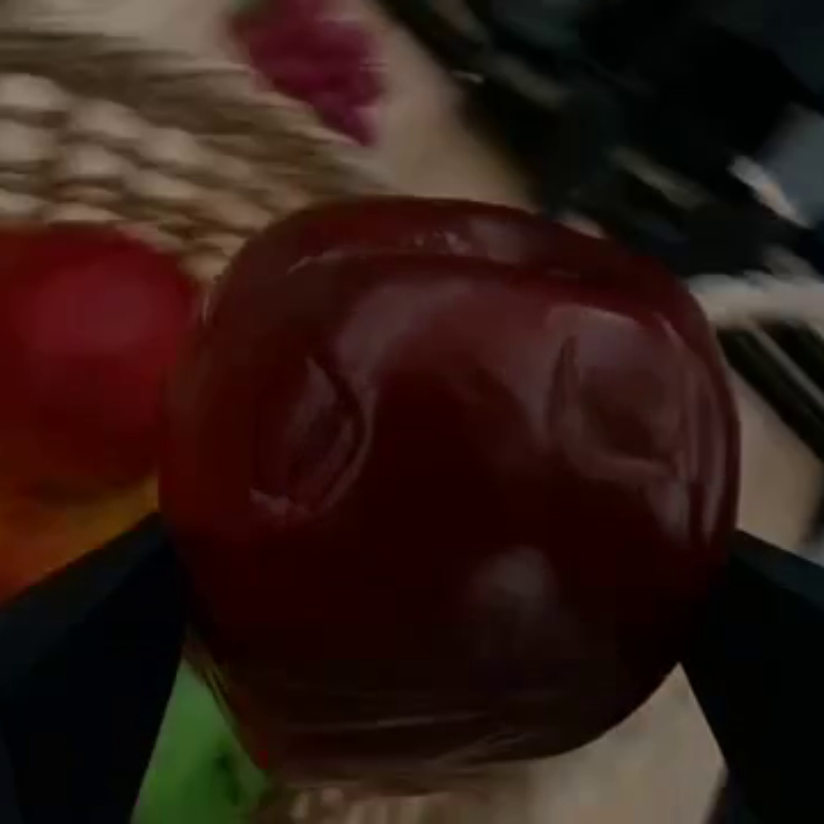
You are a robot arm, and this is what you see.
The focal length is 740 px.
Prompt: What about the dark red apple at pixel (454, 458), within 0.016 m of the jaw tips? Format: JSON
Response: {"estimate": false}

